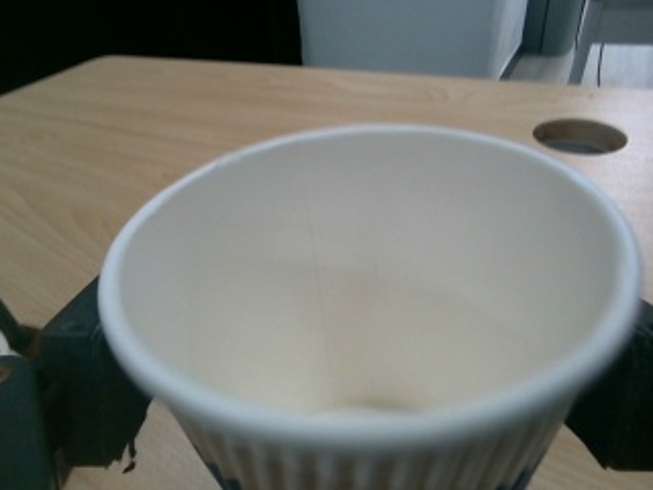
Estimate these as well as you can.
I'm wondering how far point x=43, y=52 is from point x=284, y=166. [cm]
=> roughly 122.6 centimeters
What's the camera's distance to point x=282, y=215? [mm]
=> roughly 96 millimeters
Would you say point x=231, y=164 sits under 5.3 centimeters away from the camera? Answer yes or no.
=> no
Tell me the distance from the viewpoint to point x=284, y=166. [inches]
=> roughly 3.7 inches
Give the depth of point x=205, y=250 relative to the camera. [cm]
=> roughly 8.6 centimeters
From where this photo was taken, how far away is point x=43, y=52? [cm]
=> roughly 101.9 centimeters
